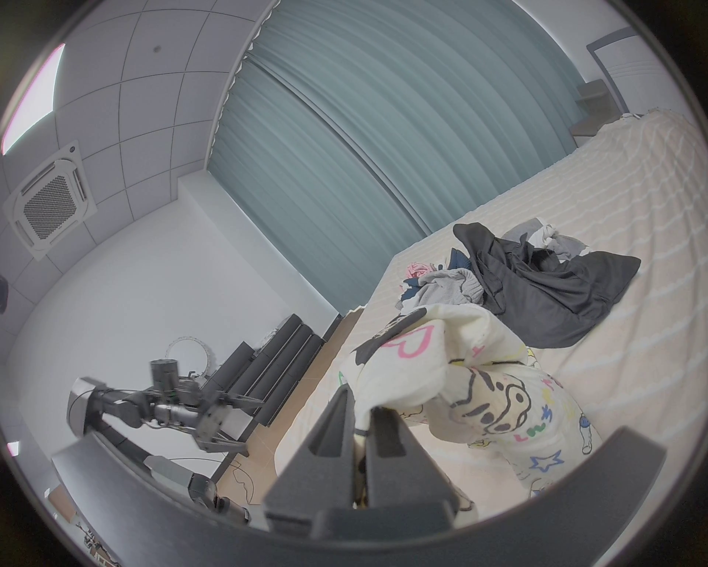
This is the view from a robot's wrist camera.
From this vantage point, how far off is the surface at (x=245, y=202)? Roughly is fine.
About 7 ft
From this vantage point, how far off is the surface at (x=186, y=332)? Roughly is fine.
About 5 ft
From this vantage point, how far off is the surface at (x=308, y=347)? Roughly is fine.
About 7 ft
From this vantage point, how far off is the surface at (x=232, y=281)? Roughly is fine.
About 7 ft
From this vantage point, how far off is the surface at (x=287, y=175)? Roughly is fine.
About 5 ft
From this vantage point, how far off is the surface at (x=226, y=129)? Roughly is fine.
About 5 ft
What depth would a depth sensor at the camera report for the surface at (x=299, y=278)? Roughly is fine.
About 8 ft
